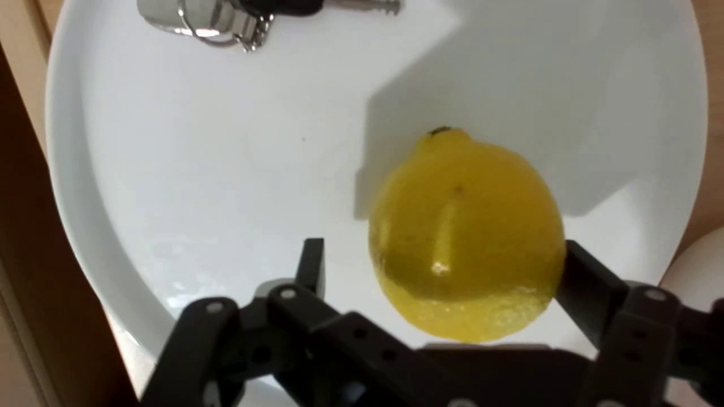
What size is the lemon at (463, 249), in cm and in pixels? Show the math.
Physical span ≈ 6.7 cm
Opposite edges: (428, 332), (507, 149)
Span in the image = √((507 − 428)² + (332 − 149)²) = 199 px
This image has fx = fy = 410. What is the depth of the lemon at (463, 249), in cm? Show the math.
Distance from the camera = focal length × physical span ÷ span in the image = 410 × 6.7 ÷ 199 = 13.8 cm
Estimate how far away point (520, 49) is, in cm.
16.7
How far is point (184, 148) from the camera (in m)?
0.175
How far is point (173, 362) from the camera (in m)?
0.088
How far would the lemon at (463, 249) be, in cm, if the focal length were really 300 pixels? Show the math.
Distance from the camera = focal length × physical span ÷ span in the image = 300 × 6.7 ÷ 199 = 10.1 cm
